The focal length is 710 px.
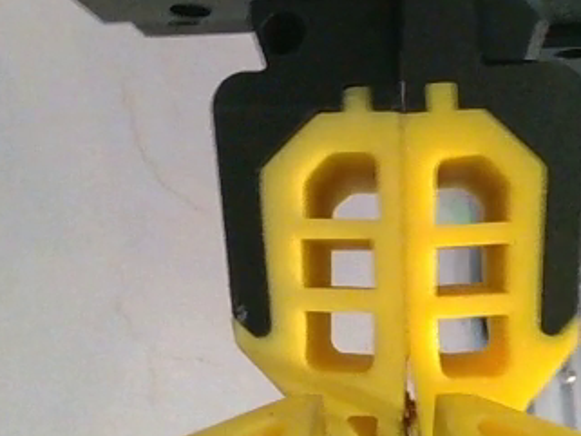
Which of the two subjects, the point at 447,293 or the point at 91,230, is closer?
the point at 447,293

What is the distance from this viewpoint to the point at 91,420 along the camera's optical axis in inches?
19.74

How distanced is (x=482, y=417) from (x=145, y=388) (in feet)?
1.507

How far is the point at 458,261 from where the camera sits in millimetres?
114

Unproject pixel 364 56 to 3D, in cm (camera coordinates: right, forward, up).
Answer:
(1.0, 9.8, 2.3)

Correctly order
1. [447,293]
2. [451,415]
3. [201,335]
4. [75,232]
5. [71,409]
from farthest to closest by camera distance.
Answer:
[75,232]
[201,335]
[71,409]
[447,293]
[451,415]

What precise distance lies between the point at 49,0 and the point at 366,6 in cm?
72.8

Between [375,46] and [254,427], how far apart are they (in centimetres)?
5.2

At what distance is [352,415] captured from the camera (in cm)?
11.0

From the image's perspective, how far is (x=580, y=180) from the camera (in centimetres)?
9.5

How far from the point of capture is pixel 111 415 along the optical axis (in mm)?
503

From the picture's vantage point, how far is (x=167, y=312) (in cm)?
54.8

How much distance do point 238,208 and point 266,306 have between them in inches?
0.60

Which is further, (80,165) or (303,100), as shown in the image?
(80,165)

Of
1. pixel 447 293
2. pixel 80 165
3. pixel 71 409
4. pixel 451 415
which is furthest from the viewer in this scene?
pixel 80 165

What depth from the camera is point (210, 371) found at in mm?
522

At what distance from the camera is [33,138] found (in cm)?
64.1

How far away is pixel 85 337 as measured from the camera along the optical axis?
0.536 meters

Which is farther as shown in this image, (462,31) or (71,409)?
(71,409)

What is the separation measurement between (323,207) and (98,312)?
467 millimetres

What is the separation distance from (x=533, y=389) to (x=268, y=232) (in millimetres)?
46

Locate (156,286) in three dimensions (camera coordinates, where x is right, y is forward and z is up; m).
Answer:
(-0.100, 0.560, -0.051)

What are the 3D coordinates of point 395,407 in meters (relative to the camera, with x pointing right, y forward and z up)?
(0.016, 0.108, -0.028)
